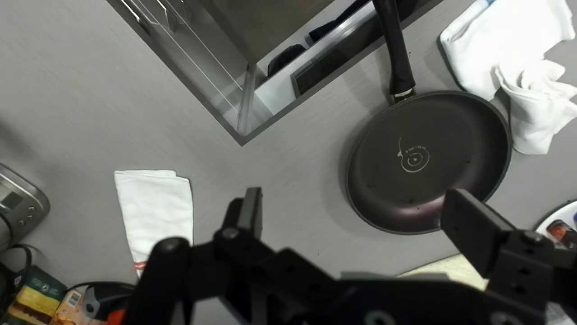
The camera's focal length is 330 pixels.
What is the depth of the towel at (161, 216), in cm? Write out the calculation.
Actual size ~ 15.8 cm
Edge pixels: (124, 224), (192, 210)
Size in the image = sqrt((192 - 124)**2 + (224 - 210)**2) = 69 px
Depth = focal length * actual size / size in the image = 330 * 15.8 / 69 = 75.6 cm
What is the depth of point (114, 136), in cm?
63.8
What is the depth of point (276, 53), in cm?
145.9
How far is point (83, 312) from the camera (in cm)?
79.9
